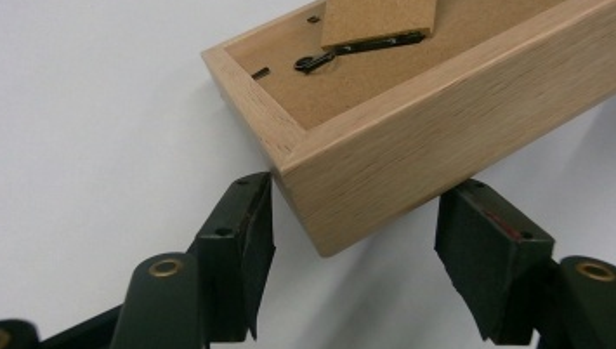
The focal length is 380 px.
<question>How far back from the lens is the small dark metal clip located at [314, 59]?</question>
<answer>about 15.0 cm</answer>
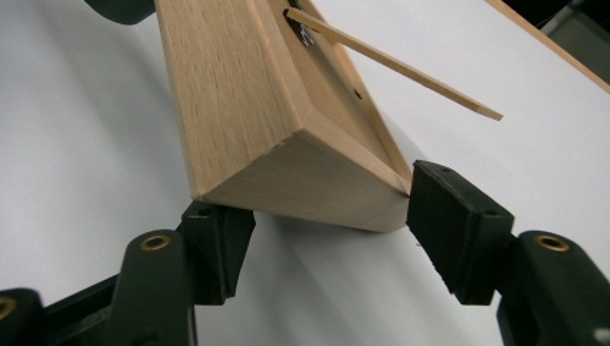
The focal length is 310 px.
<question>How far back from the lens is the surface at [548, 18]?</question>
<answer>about 101.1 cm</answer>
